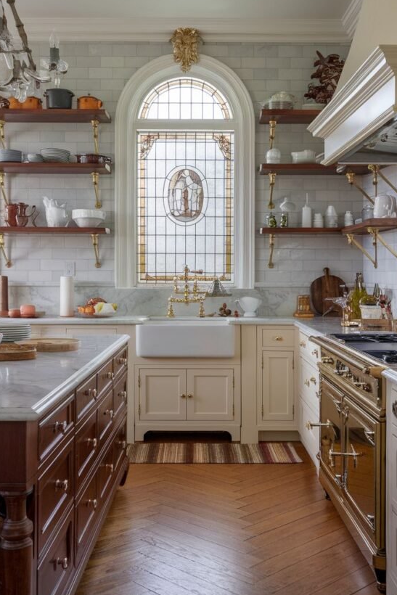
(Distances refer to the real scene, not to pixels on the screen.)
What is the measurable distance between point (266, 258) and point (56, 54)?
280 cm

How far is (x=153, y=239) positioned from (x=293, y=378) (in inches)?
67.1

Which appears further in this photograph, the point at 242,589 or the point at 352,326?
the point at 352,326

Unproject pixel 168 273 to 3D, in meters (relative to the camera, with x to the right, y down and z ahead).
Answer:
(-0.27, -0.21, 5.11)

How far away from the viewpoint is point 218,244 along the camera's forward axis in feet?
16.7

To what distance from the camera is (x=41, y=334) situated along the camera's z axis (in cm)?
439

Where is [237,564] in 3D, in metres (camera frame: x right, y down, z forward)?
(0.17, 1.16, 2.62)

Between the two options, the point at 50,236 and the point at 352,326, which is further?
the point at 50,236

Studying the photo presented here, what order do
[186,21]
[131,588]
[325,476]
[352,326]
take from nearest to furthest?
[131,588] < [325,476] < [352,326] < [186,21]

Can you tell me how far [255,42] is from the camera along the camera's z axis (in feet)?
16.0

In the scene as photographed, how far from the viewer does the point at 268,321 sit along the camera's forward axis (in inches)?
175

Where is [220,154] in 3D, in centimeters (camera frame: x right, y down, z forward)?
(19, -125, 505)

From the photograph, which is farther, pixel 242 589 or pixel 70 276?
pixel 70 276

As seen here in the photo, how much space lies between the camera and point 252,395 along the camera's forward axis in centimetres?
448

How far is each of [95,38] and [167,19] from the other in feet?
2.09

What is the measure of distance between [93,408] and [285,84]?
11.6ft

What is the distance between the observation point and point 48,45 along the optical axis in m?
4.85

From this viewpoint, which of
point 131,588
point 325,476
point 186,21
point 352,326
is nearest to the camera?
point 131,588

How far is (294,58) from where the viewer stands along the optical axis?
16.0 feet

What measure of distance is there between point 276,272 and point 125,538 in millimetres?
2723

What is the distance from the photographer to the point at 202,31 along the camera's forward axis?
15.8 feet

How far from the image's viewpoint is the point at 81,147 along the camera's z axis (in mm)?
4922

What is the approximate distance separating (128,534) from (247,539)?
1.89 ft
